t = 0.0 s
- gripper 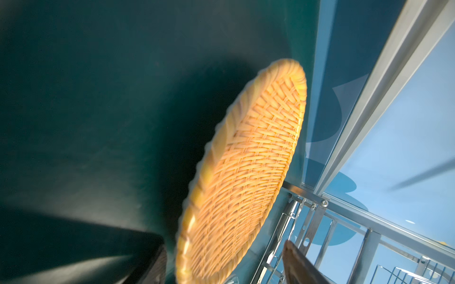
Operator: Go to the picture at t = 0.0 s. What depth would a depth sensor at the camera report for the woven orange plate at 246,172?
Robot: 5.1 inches
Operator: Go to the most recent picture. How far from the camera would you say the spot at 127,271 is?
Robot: 3.0 inches
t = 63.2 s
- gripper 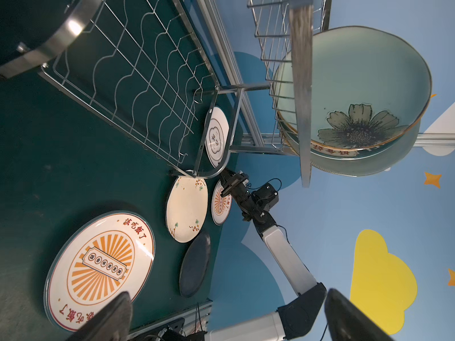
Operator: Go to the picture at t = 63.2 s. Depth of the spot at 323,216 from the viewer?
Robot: 28.1 inches
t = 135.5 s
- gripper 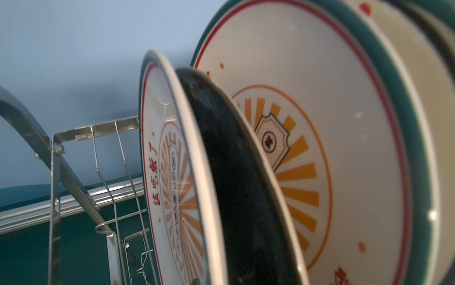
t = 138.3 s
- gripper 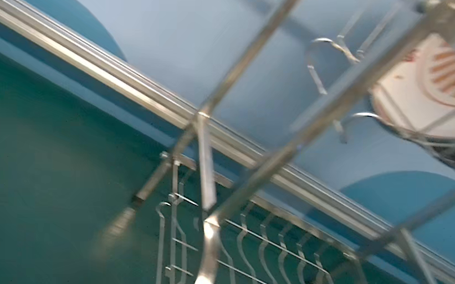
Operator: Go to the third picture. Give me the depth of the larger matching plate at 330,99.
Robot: 3.2 inches
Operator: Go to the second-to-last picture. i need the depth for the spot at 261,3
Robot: 3.9 inches
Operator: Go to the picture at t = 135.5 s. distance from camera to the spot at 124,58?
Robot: 11.6 inches
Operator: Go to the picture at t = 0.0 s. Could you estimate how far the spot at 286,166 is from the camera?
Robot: 8.2 inches
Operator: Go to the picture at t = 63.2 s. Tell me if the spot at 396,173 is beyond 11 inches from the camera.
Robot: yes
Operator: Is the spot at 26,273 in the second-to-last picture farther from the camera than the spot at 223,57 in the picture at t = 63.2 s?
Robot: no
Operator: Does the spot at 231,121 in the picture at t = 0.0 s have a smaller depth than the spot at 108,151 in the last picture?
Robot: yes
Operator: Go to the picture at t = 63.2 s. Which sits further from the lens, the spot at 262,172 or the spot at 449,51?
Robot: the spot at 262,172
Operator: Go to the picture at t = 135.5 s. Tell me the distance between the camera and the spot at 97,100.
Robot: 12.3 inches
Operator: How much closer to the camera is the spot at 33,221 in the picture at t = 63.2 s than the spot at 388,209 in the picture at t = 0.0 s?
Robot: 14.7 inches
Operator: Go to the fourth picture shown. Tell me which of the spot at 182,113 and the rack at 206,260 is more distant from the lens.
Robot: the spot at 182,113
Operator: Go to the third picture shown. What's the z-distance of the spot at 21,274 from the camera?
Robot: 13.0 inches
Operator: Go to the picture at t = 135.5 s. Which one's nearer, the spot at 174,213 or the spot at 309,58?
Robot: the spot at 309,58
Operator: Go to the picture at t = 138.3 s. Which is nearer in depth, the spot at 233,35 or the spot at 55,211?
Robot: the spot at 55,211
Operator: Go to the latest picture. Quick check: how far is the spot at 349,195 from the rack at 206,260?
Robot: 19.3 inches
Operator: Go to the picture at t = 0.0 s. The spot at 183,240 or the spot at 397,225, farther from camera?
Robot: the spot at 397,225
